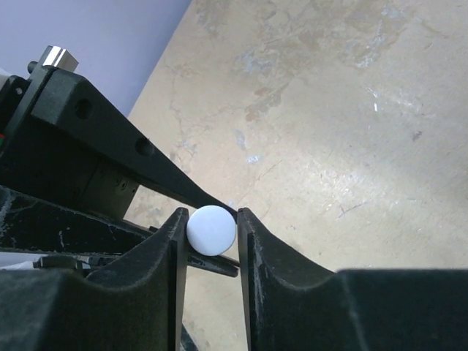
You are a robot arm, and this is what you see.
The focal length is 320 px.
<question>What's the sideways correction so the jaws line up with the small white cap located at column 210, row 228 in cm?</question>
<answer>Maybe 0.1 cm to the left.</answer>
